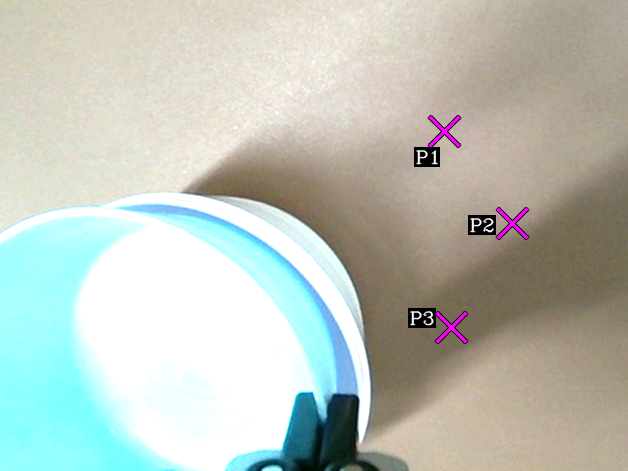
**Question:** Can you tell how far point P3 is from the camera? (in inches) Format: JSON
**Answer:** {"value_in": 8}

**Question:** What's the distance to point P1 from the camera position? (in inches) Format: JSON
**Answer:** {"value_in": 7}

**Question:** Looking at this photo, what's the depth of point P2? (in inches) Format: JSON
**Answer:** {"value_in": 8}

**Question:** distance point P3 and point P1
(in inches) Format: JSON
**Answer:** {"value_in": 3}

